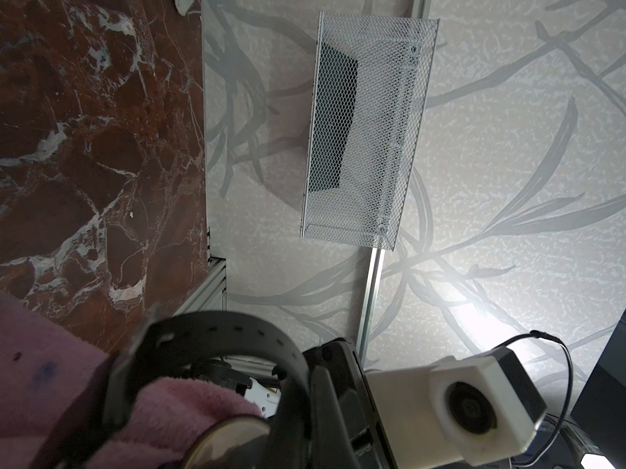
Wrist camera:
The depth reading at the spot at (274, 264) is 26 inches.
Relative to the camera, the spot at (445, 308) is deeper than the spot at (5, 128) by 18 inches.
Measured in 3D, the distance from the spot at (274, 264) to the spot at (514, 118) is 23 inches.
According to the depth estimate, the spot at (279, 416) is 3 inches from the camera.
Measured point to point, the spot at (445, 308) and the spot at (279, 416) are 27 inches apart.
